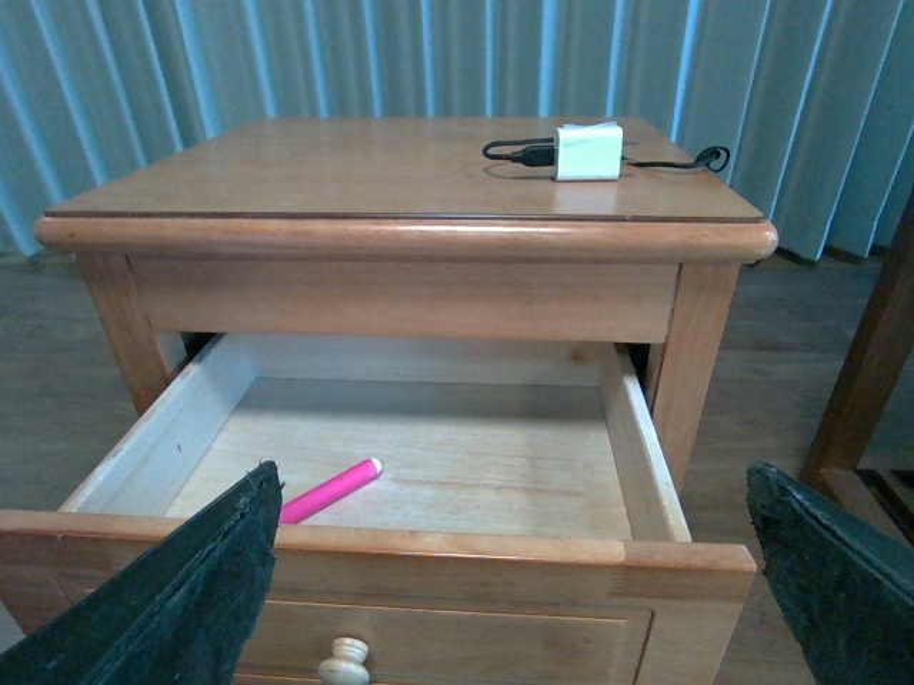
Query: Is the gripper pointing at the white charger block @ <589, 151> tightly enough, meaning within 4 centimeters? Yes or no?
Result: No.
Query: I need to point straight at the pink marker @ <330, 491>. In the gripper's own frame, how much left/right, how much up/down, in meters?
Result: 0.101 meters left / 0.225 meters down.
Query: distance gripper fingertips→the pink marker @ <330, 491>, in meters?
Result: Roughly 0.335 meters.
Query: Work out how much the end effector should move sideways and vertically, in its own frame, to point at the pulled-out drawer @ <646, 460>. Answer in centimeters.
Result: 10.8 centimeters right / 16.6 centimeters down.
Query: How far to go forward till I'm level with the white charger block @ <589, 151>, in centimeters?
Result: Roughly 34.5 centimeters.
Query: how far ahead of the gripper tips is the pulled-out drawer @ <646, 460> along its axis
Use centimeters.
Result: Roughly 19.5 centimeters.
